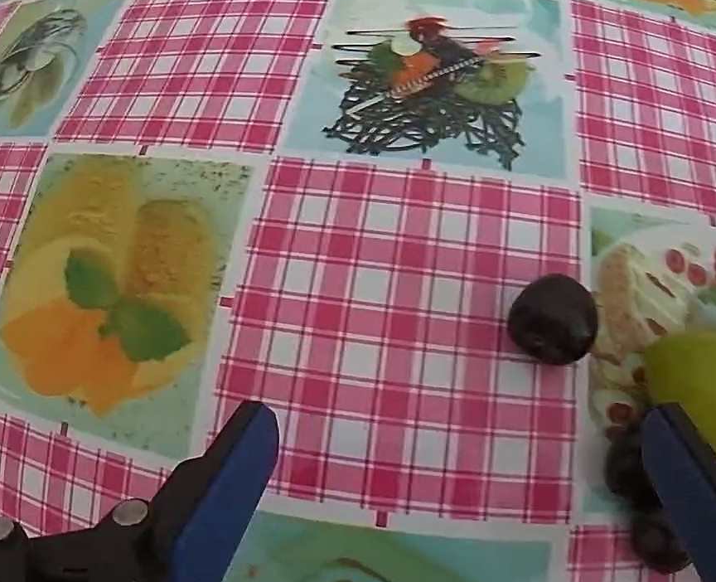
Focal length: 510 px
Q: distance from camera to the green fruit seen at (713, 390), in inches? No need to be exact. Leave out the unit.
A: 5
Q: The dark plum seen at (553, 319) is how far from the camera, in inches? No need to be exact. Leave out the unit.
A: 6
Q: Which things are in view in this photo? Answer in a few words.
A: Dark round fruits, a green fruit, gripper fingers, a patterned tablecloth
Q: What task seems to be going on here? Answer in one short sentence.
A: A gripper seems to be getting ready to pick up fruit from a table.
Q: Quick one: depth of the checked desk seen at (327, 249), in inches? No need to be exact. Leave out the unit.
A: 7
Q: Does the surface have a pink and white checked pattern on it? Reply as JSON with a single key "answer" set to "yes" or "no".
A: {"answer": "yes"}
